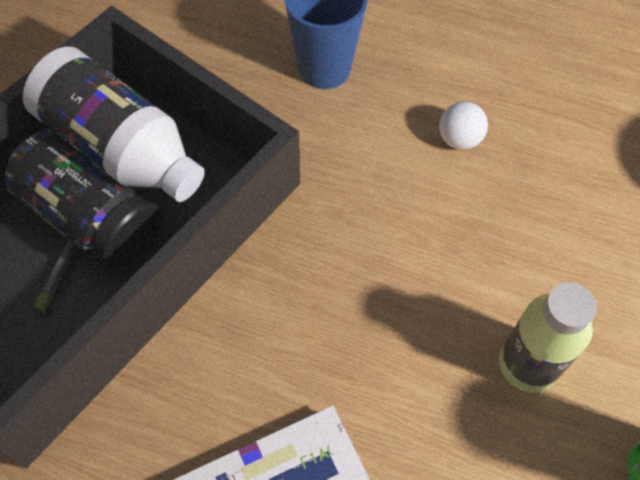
Operator: What's the range from the camera to the ball at pixel (463, 125)?
Robot: 65.4 cm.
Operator: What's the z-distance of the cup at pixel (325, 43) from the camera?
Robot: Around 65.0 cm.
Operator: What's the 3D distance the cup at pixel (325, 43) to the ball at pixel (463, 125)?
Robot: 13.1 cm or so.
Operator: farther from camera: pixel (139, 254) or pixel (553, 2)?
Robot: Pixel (553, 2), by depth.
Operator: How far away from the viewer does pixel (330, 455) sit?
Robot: Somewhere near 54.6 cm.
Operator: How far does the bottle at pixel (110, 123) lie from the point of view of this shot?
Robot: Roughly 56.5 cm.
Operator: Please tell me the depth of pixel (500, 403) as seen from the camera.
Robot: The depth is 58.3 cm.
